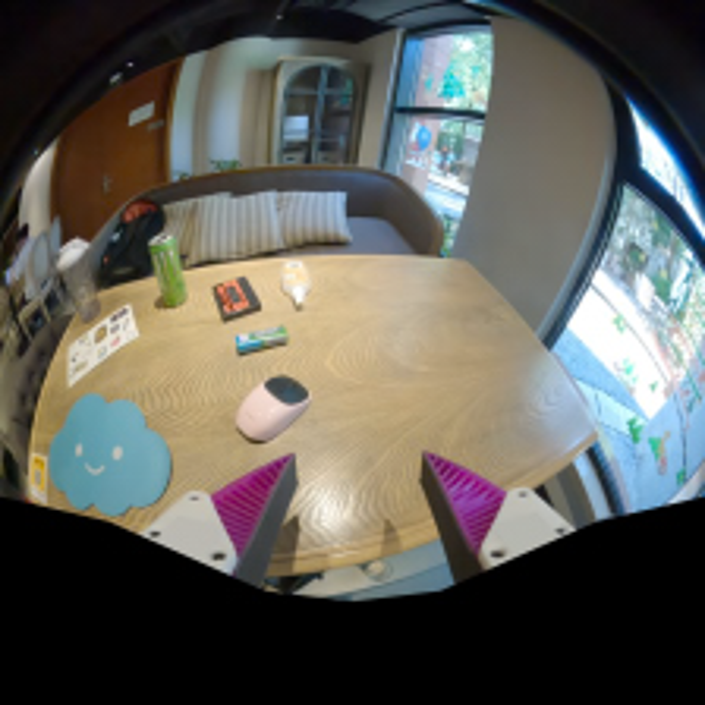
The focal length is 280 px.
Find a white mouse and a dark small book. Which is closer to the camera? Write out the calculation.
White mouse: pixel (275, 404), depth ≈ 32.1 cm
Dark small book: pixel (237, 300), depth ≈ 48.7 cm
Comparison: 32.1 < 48.7
Closer: white mouse
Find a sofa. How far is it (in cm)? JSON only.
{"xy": [376, 234], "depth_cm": 126.5}
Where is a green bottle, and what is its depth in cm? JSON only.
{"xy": [168, 269], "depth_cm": 42.1}
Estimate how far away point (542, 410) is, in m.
0.388
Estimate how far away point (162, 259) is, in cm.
40.0
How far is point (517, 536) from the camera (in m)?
0.062
